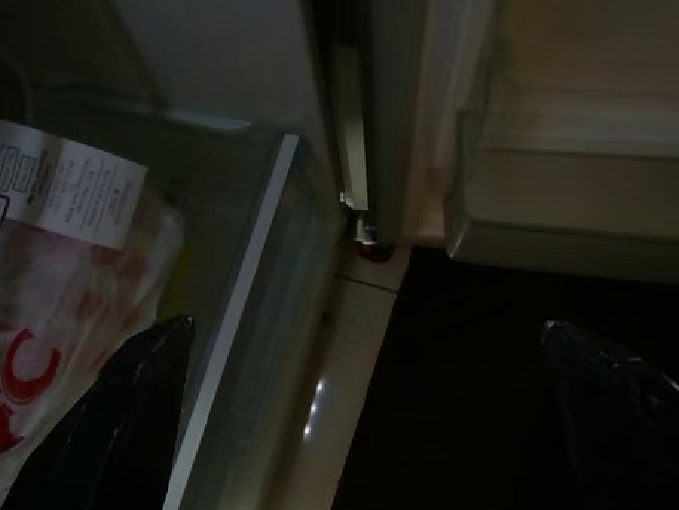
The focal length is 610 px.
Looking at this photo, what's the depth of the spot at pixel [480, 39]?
31.5 cm.
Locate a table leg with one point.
I don't see the table leg anywhere in the frame.
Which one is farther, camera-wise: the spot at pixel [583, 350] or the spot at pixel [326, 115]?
The spot at pixel [326, 115].
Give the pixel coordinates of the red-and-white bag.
[12, 333]
